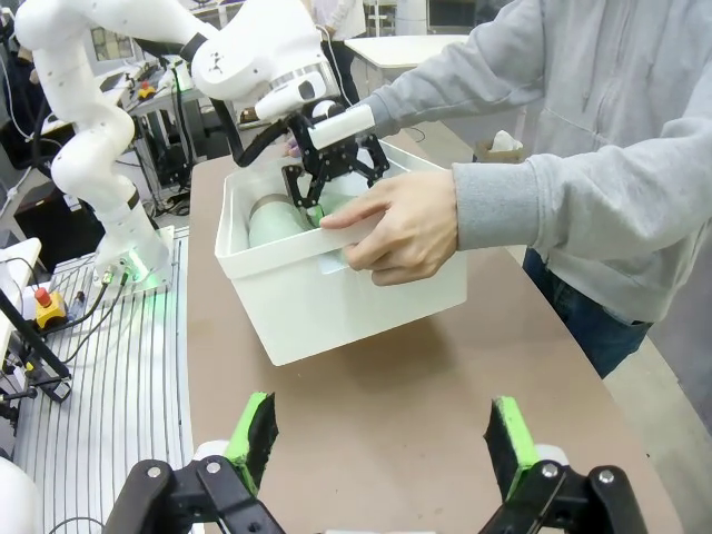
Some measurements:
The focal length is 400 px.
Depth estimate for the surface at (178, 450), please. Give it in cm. About 62.0 cm
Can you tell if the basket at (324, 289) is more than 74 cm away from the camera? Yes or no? No
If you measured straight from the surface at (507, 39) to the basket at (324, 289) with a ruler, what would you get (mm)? About 489 mm
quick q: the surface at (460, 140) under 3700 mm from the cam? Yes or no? Yes
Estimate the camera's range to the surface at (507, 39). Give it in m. About 0.525 m
